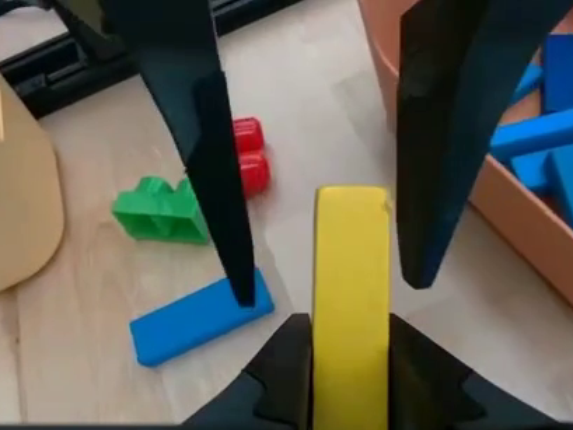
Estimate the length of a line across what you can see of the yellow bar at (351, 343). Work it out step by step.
True size ≈ 1.5 cm
Opposite edges: (312, 343), (388, 344)
Apparent size = √((388 - 312)² + (344 - 343)²) = 76 px
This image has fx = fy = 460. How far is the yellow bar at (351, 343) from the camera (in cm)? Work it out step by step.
Distance = focal length × true size / apparent size = 460 × 1.5 / 76 = 9.1 cm
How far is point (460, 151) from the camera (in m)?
0.094
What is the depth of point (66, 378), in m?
0.296
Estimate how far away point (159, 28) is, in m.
0.078
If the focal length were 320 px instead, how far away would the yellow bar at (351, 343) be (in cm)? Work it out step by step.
Distance = focal length × true size / apparent size = 320 × 1.5 / 76 = 6.3 cm
